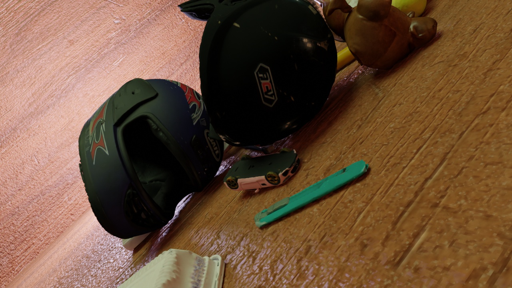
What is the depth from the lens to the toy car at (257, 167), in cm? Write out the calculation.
Edges: (224, 178), (299, 164)
True size parallel to the image plane ~ 10.5 cm
Size in pixels = sqrt((299 - 224)**2 + (178 - 164)**2) = 76 px
Focal length ~ 370 px
Depth = focal length * true size / size in pixels = 370 * 10.5 / 76 = 51.1 cm
